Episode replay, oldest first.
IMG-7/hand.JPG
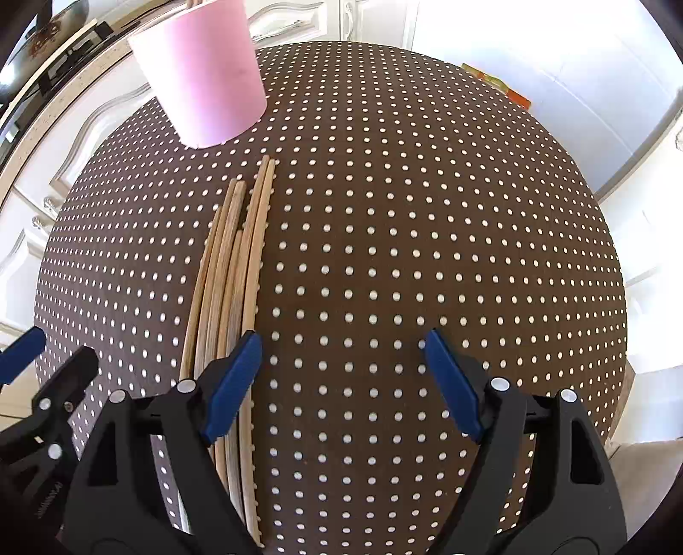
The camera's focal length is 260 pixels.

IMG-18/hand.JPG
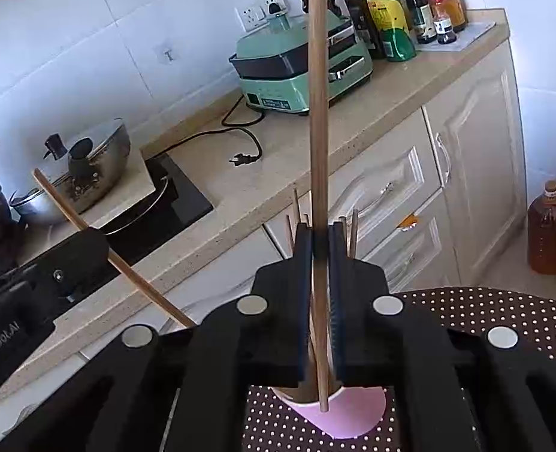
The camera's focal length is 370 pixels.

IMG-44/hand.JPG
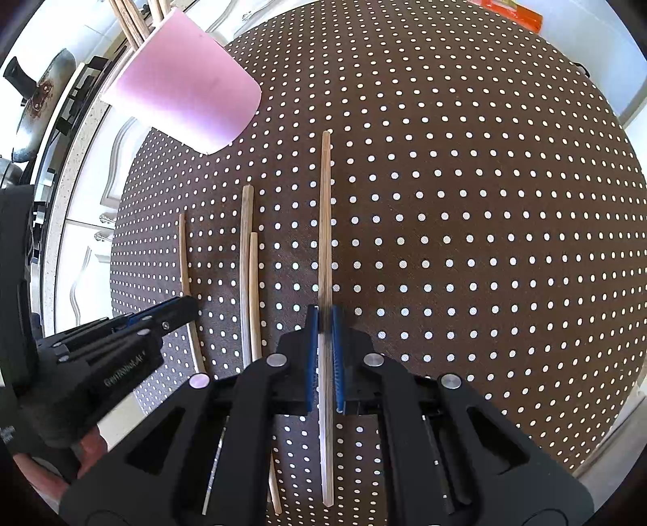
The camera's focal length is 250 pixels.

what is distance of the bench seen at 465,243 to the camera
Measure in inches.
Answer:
5.1 inches.
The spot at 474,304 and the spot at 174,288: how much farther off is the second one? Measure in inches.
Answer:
3.2 inches.
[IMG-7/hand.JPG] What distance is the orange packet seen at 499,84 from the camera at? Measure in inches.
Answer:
25.0 inches.
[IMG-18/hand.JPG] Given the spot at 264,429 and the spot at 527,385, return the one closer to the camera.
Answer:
The spot at 527,385.
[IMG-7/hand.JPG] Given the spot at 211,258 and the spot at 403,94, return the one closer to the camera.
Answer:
The spot at 211,258.
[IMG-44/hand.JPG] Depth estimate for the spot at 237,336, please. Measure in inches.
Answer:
6.7 inches.
